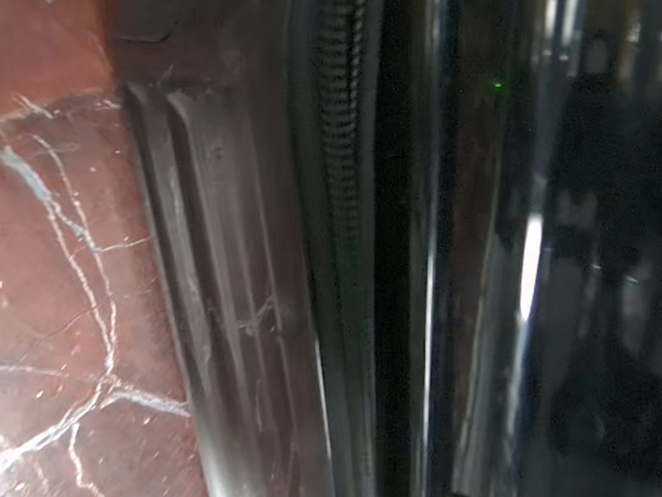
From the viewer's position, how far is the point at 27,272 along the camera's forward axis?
17.8cm

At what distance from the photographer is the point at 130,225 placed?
0.201m

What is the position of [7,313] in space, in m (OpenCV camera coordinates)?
(-0.113, 0.022, 0.178)

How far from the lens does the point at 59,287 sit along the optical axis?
0.188 metres

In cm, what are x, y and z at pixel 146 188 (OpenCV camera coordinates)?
(-6.8, -2.0, 19.3)

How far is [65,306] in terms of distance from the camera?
192mm

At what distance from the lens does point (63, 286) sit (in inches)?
7.44

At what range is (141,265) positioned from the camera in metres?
0.210

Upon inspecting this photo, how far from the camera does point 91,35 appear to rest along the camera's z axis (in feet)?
0.556

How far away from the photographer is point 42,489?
0.209 metres

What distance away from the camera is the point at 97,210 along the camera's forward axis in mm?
190
